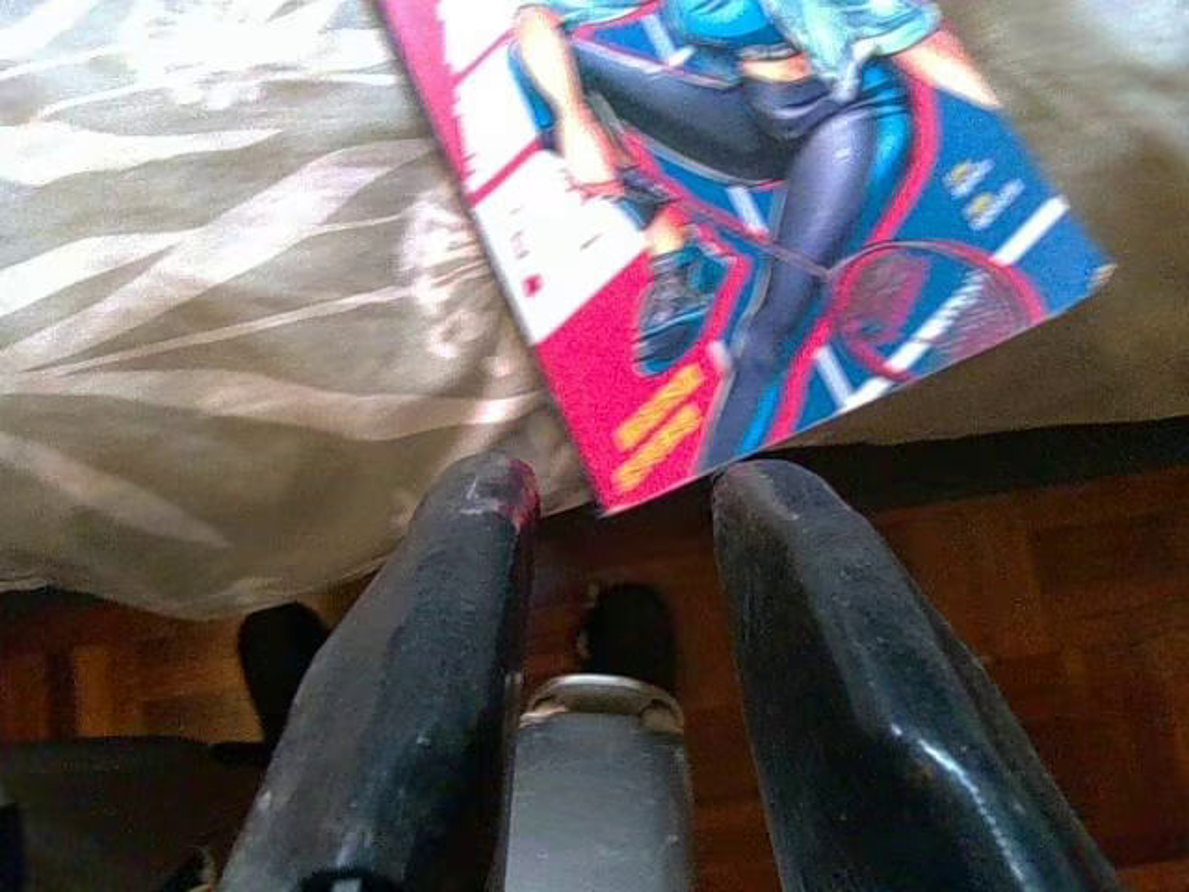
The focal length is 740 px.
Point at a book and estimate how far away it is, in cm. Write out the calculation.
Location: (757, 212)
Endpoints: (493, 261), (963, 50)
Size in the image = √((963 - 493)² + (261 - 50)²) = 515 px
Physical size ≈ 13.8 cm
Distance = focal length × physical size / size in the image = 740 × 13.8 / 515 = 19.8 cm
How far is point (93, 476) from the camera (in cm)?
22.3
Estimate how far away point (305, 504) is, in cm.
24.4
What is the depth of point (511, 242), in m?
0.202
